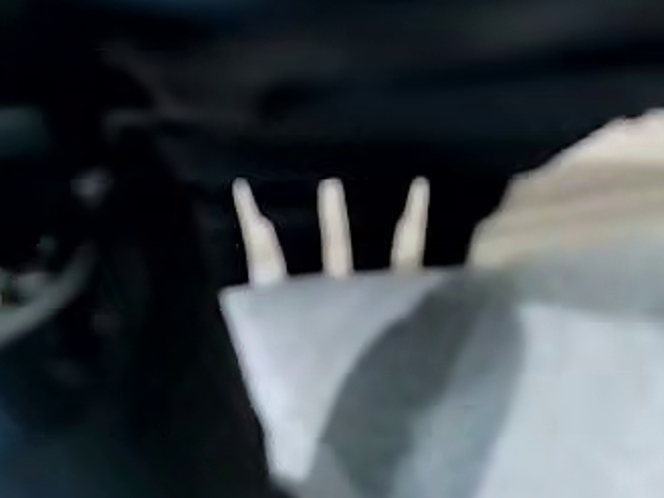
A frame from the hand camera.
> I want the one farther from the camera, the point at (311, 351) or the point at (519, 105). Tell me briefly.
The point at (311, 351) is farther.
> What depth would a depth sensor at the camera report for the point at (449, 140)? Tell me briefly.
I'd say 72 mm.
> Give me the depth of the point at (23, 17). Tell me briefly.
47 mm.
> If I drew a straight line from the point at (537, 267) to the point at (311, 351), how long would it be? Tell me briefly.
Straight line: 48 mm.
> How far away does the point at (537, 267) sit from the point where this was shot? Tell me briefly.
It's 119 mm away.
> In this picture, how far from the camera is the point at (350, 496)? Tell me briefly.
Roughly 104 mm.
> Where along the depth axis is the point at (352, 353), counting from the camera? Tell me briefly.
Looks like 117 mm.
